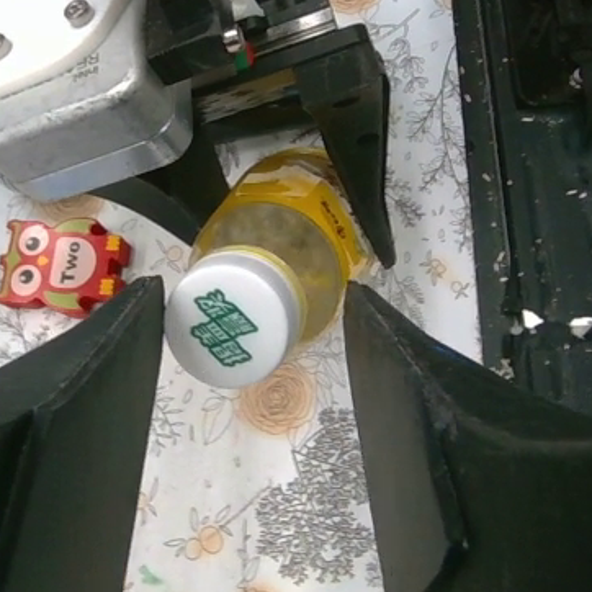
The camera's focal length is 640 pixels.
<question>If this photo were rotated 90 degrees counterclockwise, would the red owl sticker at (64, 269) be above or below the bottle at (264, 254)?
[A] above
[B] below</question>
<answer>B</answer>
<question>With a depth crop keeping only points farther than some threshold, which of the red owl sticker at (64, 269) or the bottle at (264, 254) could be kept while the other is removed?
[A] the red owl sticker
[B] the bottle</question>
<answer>A</answer>
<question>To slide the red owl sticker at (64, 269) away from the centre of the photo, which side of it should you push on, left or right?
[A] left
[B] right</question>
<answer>B</answer>
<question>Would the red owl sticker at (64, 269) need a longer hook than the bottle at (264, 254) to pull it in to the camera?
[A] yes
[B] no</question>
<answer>A</answer>
